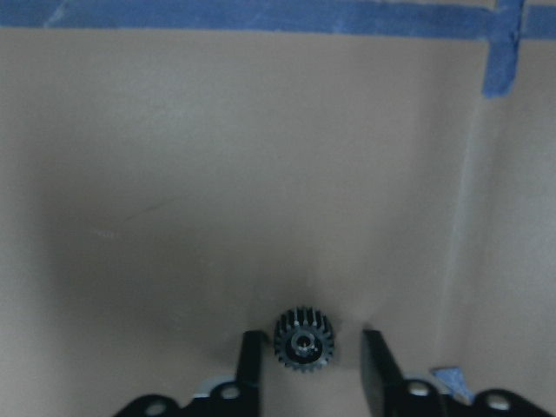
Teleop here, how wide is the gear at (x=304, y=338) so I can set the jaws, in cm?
Roughly 2.2 cm.
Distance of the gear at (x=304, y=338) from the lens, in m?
Approximately 0.156 m.
